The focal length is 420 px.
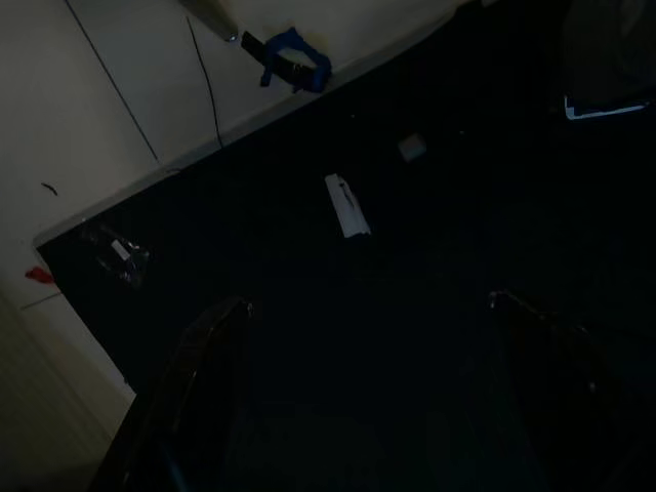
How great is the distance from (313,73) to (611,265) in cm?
46.6

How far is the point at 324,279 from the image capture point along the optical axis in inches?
25.42

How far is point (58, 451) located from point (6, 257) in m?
0.478

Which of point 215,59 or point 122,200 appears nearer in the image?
point 215,59

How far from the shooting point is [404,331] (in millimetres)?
644

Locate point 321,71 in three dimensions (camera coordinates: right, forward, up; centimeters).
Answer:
(-1.6, 54.1, 22.4)

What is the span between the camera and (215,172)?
63.0cm

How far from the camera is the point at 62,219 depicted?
733mm

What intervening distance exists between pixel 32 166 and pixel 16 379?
1.699 feet

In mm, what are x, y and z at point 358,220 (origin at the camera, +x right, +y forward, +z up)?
(35, 602, 33)

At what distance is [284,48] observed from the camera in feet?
1.770

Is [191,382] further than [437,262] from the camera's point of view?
No

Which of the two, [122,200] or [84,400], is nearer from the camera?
[122,200]

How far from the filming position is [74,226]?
2.400 ft

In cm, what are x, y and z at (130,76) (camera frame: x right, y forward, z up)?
(-29.6, 60.4, 24.4)

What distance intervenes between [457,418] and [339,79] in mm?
545

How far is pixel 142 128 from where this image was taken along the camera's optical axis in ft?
2.063

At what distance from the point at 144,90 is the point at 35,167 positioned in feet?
0.876

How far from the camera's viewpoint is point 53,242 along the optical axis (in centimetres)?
75.7

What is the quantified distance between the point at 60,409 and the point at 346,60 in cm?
93.5

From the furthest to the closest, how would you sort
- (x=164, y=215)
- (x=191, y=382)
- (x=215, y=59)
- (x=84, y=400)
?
(x=84, y=400)
(x=164, y=215)
(x=215, y=59)
(x=191, y=382)

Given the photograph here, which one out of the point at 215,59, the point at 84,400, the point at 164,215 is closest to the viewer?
the point at 215,59

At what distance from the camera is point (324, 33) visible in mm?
534
